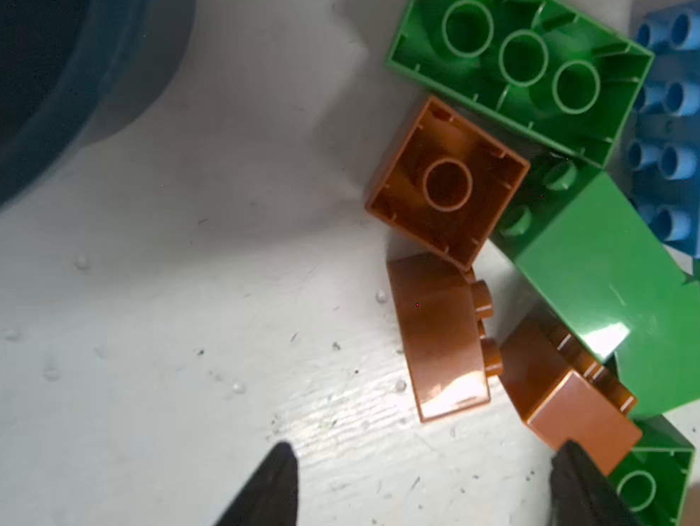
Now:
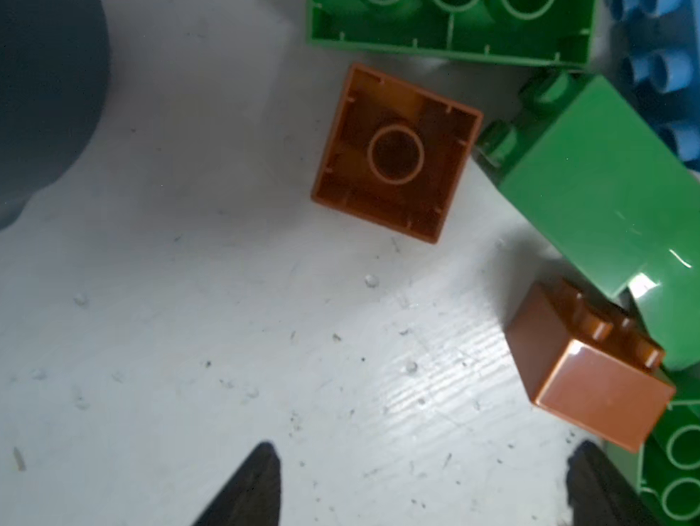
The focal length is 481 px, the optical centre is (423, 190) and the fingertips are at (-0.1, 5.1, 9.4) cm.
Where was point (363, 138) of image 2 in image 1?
[418, 163]
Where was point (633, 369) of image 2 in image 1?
[613, 408]
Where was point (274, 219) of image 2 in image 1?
[303, 221]
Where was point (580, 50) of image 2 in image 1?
[601, 152]
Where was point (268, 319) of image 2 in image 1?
[274, 317]
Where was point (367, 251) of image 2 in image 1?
[384, 268]
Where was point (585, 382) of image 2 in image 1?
[572, 412]
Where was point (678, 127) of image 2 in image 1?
[675, 210]
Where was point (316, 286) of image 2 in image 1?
[328, 293]
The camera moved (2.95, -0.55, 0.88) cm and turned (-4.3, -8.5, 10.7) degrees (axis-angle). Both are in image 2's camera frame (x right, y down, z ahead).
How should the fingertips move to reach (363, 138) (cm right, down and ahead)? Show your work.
Same point in image 1: (418, 163)
Lens distortion: small
Corrected for the turn = (418, 163) rotated by (4.3, 8.5, -10.7) degrees = (481, 121)
Shift in x = 481 − 363 = 118 px
Pixels from centre = 481 − 423 = 58 px
Depth = (focal length × move right − pixels from centre × move ahead) ÷ shift = (481 × 2.95 − 58 × 0.88) ÷ 118 = (1418.95 − 51.04) ÷ 118 = 1367.91 ÷ 118 = 11.6 cm
Right of the camera = (x − centre x) × depth ÷ focal length = (363 − 423) × 11.6 ÷ 481 = -1.4 cm
Down from the camera = (y − centre y) × depth ÷ focal length = (138 − 190) × 11.6 ÷ 481 = -1.3 cm
Offset = (right, down, depth) − fingertips = (-1.4, -1.3, 11.6) − (-0.1, 5.1, 9.4) = (-1.3, -6.4, 2.2) cm
Between the fingers? no
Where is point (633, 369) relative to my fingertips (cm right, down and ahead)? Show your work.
Same point in image 1: (613, 408)
Lens distortion: small
Corrected for the turn = (613, 408) rotated by (4.3, 8.5, -10.7) degrees = (731, 334)
Shift in x = 731 − 633 = 98 px
Pixels from centre = 731 − 423 = 308 px
Depth = (focal length × move right − pixels from centre × move ahead) ÷ shift = (481 × 2.95 − 308 × 0.88) ÷ 98 = (1418.95 − 271.04) ÷ 98 = 1147.91 ÷ 98 = 11.7 cm
Right of the camera ≈ 5.1 cm
Down from the camera ≈ 4.1 cm
Offset = (right, down, depth) − fingertips = (5.1, 4.1, 11.7) − (-0.1, 5.1, 9.4) = (5.2, -1.0, 2.3) cm
Between the fingers? no
